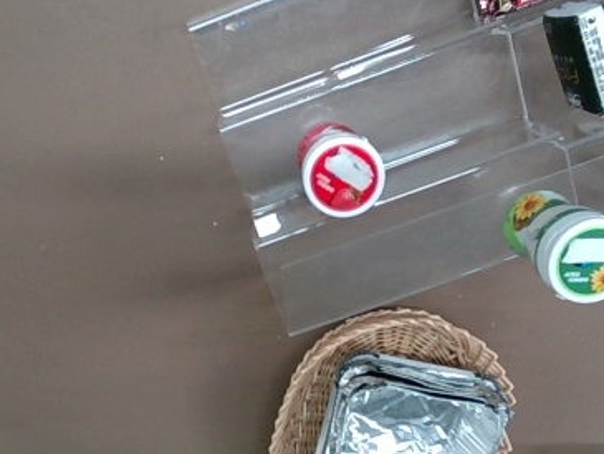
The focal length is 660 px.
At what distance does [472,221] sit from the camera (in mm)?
503

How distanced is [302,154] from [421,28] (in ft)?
0.58

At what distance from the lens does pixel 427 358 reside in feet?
2.06

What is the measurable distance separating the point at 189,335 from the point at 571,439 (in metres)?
0.41

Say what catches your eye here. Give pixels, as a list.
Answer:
- clear stepped acrylic stand (442, 73)

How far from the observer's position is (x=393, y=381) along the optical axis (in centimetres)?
57.3

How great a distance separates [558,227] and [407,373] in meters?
0.24

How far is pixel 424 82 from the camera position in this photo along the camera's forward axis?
577 mm

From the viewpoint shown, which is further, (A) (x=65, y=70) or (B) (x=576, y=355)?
(B) (x=576, y=355)

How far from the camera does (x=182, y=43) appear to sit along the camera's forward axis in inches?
21.76

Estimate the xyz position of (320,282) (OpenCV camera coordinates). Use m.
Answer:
(0.014, 0.043, 0.506)

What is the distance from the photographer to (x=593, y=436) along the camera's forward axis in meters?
0.69

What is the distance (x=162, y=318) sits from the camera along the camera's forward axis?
2.035ft

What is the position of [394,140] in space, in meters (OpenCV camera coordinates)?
(0.082, -0.077, 0.588)

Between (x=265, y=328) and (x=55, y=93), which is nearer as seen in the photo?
(x=55, y=93)

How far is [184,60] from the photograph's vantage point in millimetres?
556

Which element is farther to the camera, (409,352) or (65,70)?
(409,352)

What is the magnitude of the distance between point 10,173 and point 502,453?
21.11 inches
